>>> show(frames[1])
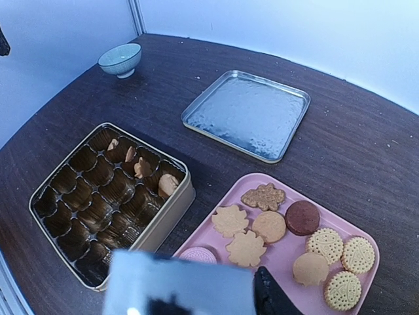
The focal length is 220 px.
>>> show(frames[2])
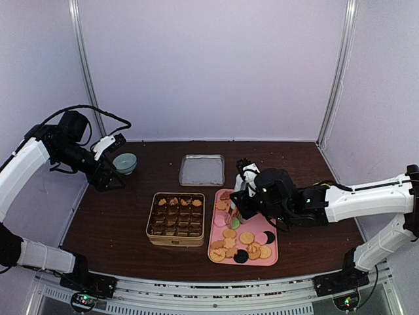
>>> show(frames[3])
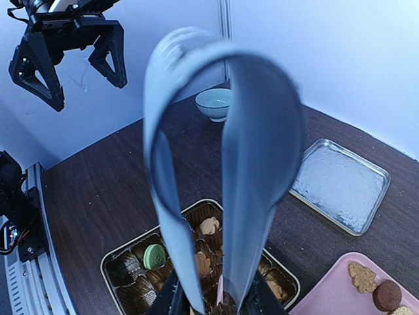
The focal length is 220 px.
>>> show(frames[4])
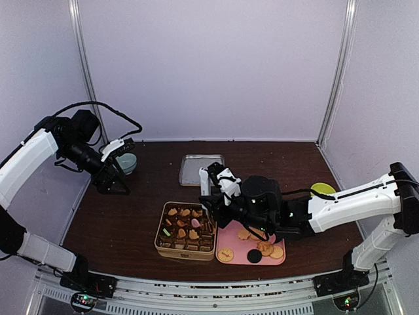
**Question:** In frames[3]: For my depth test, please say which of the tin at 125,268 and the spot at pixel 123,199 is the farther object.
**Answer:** the spot at pixel 123,199

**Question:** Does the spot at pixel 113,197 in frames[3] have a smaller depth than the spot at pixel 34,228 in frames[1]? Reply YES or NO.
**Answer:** NO

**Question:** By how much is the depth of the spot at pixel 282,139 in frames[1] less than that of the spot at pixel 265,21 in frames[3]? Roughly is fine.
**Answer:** 24 cm

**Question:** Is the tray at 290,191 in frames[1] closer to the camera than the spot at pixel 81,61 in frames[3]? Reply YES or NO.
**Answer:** YES

